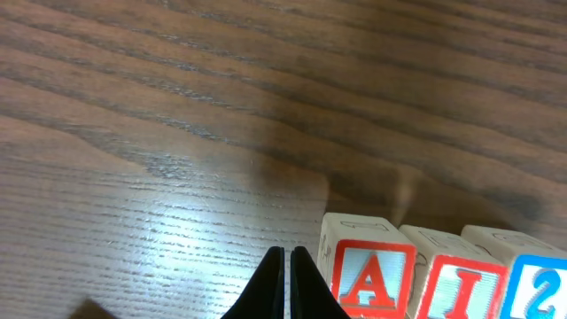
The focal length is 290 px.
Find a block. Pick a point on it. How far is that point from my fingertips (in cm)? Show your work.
Where the fingertips would meet: pixel (282, 262), depth ≈ 9.5 cm
Block: pixel (459, 280), depth ≈ 10.4 cm
Ahead = object depth - fingertip depth = 10.4 - 9.5 = 0.9 cm
Right of the fingertips ≈ 6.4 cm
Down from the fingertips ≈ 1.0 cm
Total distance = √(ahead² + right² + down²) = √(0.9² + 6.4² + 1.0²) = 6.5 cm
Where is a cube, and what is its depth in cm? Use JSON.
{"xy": [534, 260], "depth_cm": 10.4}
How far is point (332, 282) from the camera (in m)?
0.103
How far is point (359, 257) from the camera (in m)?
0.101
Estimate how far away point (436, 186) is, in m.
0.130
